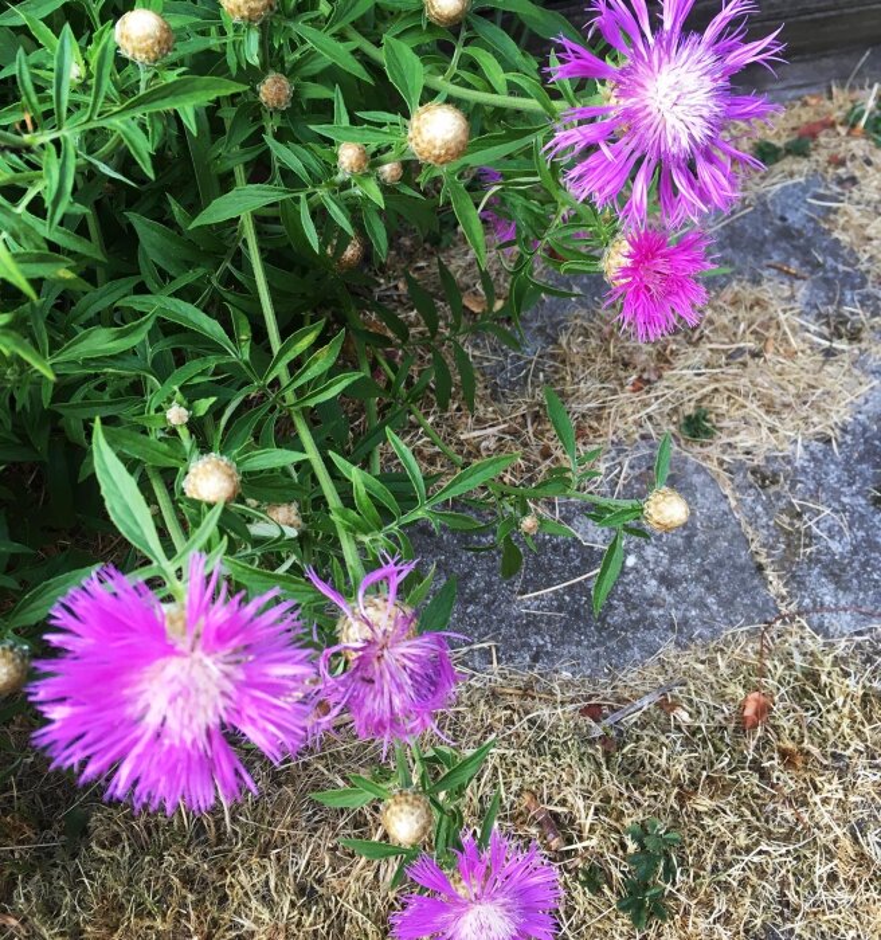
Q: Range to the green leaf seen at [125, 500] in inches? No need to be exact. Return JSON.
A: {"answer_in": 14}
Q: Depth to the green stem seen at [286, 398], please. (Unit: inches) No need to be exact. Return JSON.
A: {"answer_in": 17}
